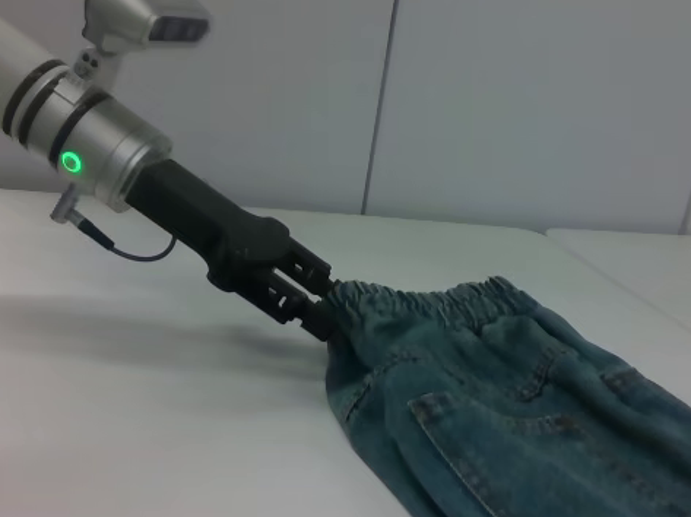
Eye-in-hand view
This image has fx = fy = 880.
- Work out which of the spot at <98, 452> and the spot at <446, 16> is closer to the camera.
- The spot at <98, 452>.
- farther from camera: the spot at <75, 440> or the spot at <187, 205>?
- The spot at <187, 205>.
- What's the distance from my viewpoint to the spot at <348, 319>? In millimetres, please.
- ~547 millimetres.
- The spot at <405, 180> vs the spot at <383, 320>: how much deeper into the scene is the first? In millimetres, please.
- ~357 millimetres.
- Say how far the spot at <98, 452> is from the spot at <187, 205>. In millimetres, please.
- ~151 millimetres.
